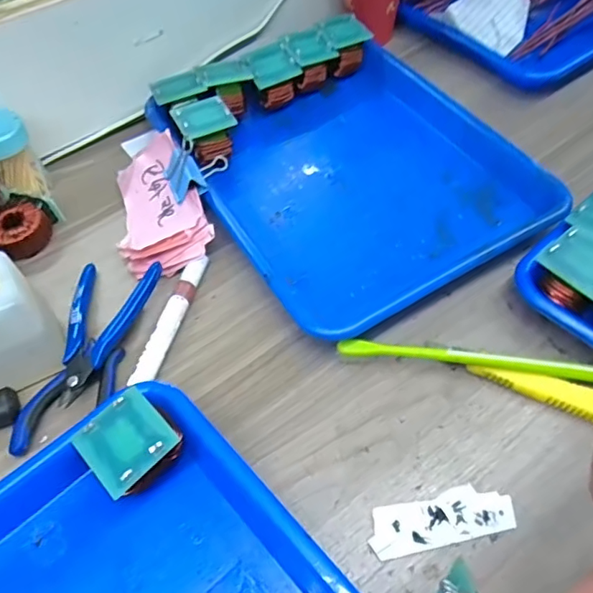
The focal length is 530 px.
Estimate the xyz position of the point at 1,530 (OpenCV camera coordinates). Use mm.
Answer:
(-170, 134, 303)

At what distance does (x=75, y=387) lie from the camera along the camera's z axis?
13.63 inches

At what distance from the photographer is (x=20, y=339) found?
0.333 meters

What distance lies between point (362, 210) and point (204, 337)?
18.1cm

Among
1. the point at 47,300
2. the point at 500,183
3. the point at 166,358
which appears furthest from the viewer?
the point at 500,183

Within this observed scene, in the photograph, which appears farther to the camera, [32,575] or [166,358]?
[166,358]

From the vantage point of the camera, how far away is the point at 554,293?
0.364 meters

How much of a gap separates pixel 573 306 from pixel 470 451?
12.3 centimetres

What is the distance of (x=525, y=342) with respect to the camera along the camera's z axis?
375mm

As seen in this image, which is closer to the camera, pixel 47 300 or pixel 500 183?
pixel 47 300

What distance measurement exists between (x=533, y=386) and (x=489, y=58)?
387mm

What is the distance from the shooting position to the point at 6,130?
1.402ft

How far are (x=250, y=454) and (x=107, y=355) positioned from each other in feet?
0.391

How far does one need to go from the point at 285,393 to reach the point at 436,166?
10.40 inches

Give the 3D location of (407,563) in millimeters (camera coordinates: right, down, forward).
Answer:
(62, 149, 294)

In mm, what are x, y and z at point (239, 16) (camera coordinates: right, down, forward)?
(-58, -287, 540)

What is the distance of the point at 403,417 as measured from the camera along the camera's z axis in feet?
1.126

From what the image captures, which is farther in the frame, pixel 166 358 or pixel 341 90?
pixel 341 90

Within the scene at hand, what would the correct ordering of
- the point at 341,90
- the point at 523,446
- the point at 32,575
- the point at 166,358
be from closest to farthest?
the point at 32,575
the point at 523,446
the point at 166,358
the point at 341,90

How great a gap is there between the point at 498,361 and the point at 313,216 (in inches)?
7.71

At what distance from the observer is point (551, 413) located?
341mm

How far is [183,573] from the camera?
0.295 meters

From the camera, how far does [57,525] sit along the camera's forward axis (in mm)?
309
